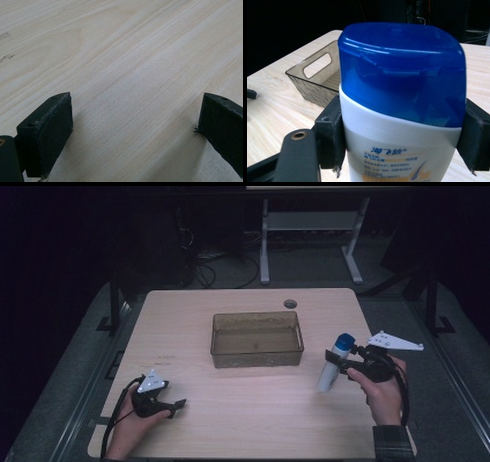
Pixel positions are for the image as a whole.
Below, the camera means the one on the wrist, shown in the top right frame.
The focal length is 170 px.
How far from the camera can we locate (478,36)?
5.135ft

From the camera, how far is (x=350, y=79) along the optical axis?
6.5 centimetres

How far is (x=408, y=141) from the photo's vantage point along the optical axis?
0.07 m

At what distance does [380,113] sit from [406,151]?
20 mm

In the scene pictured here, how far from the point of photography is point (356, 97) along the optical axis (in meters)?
0.07

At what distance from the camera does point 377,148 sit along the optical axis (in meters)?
0.07

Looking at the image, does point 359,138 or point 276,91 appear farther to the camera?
point 276,91

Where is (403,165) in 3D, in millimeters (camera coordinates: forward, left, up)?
(71, -16, -33)

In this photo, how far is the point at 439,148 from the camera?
0.07m

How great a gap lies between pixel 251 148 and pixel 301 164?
34.3 centimetres

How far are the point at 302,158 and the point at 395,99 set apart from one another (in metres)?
0.04

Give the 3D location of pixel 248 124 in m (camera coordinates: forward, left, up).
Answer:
(0.383, 0.262, -0.072)

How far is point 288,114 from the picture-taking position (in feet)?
1.23

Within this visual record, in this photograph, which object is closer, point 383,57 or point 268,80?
point 383,57

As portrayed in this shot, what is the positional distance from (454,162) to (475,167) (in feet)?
0.55

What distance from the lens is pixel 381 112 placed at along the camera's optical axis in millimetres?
63

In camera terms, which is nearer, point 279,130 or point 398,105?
point 398,105
